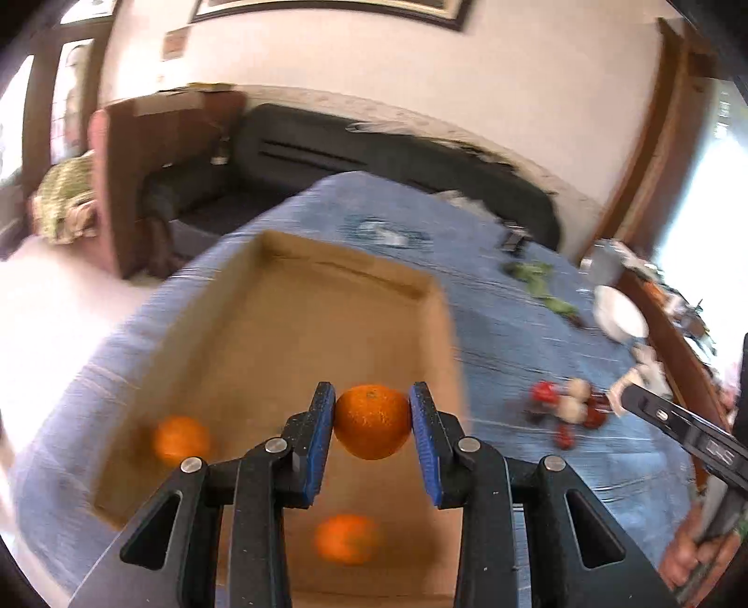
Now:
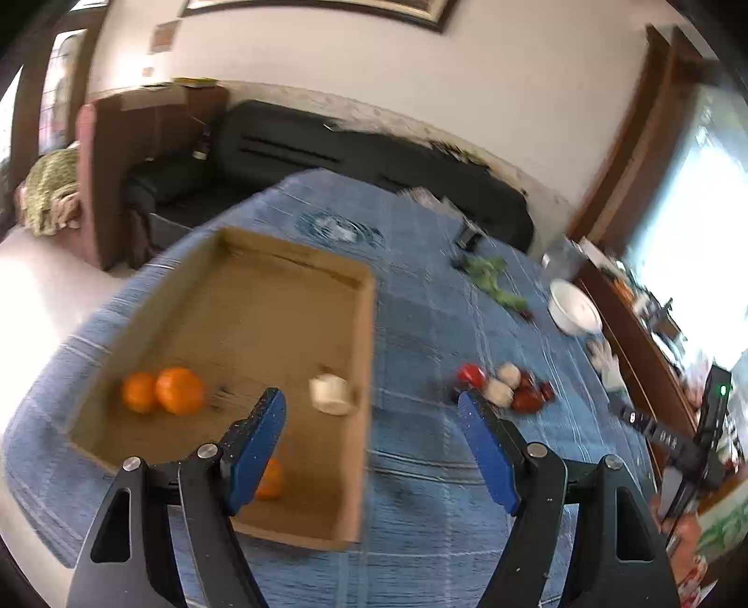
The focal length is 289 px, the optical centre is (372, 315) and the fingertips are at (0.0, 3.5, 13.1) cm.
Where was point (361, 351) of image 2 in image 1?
[436, 372]
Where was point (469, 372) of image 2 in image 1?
[542, 389]
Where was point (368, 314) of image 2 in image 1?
[438, 328]
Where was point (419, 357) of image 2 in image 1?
[490, 375]
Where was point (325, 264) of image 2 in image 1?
[381, 272]
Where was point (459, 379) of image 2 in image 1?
[532, 398]
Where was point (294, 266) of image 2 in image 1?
[345, 274]
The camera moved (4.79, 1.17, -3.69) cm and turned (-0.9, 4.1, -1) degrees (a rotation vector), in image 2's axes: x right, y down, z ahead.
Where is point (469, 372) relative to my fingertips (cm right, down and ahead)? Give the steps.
In image 1: (542, 389)
Lens distortion: too large to triangulate
Depth ≈ 29.4 cm
Right of the camera ≈ 10.5 cm
Down from the camera ≈ 6.2 cm
Offset = (right, down, depth) - fingertips = (10.5, 6.2, 29.4) - (0.0, 3.5, 13.1) = (10.5, 2.7, 16.3) cm
Is that point where the fingertips would close? no
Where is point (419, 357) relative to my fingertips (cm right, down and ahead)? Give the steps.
In image 1: (490, 375)
Lens distortion: too large to triangulate
Depth ≈ 32.1 cm
Right of the camera = (x - centre x) × depth / focal length = (419 - 372) × 32.1 / 289 = 5.2 cm
Down from the camera = (y - centre y) × depth / focal length = (357 - 315) × 32.1 / 289 = 4.7 cm
Offset = (right, down, depth) - fingertips = (5.2, 4.7, 32.1) - (0.0, 3.5, 13.1) = (5.2, 1.2, 19.0) cm
Is that point where the fingertips would close? no
